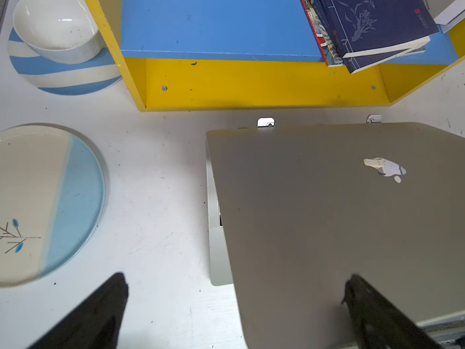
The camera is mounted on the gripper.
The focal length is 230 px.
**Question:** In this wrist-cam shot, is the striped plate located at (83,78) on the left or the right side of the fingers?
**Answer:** left

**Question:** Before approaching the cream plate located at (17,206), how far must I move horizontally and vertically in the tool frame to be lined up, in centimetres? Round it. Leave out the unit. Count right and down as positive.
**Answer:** -31, 11

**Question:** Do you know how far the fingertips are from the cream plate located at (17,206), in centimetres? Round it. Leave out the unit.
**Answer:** 38

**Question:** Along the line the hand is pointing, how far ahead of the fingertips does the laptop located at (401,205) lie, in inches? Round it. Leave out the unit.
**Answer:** 3

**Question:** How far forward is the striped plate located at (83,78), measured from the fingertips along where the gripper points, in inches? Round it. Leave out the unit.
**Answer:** 13

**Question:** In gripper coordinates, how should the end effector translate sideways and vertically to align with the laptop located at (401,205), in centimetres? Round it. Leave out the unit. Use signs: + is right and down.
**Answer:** 13, 2

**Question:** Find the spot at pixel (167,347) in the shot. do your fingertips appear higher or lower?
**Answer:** higher

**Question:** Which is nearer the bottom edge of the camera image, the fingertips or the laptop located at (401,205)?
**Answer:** the fingertips

